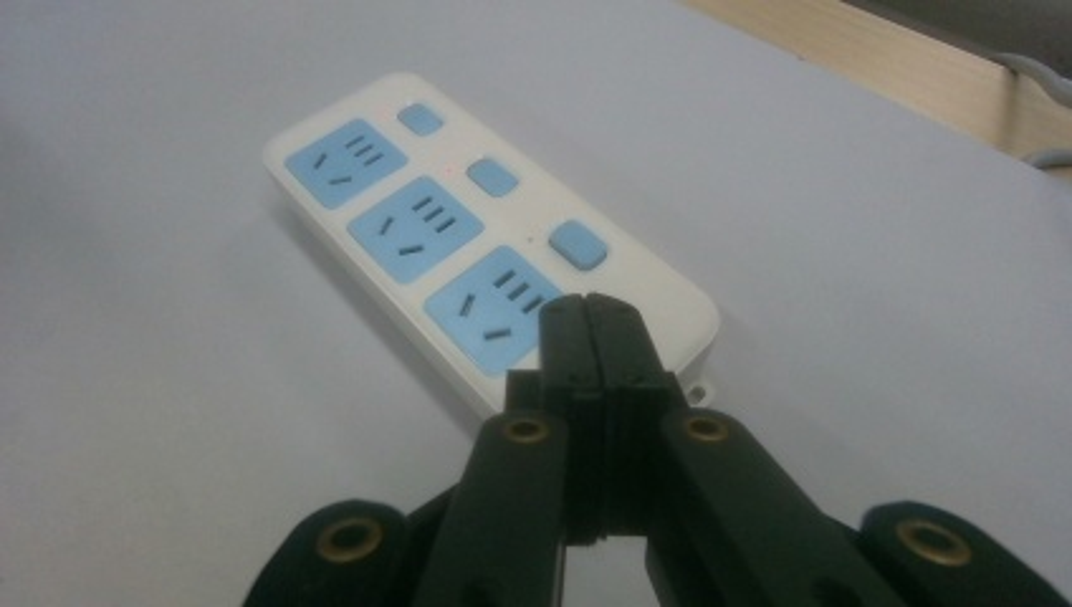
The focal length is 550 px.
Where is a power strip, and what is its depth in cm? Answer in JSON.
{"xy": [458, 233], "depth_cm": 17.8}
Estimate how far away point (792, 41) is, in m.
0.305
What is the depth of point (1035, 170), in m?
0.229
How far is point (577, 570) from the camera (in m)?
0.154
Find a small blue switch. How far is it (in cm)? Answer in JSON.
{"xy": [577, 246], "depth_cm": 17.3}
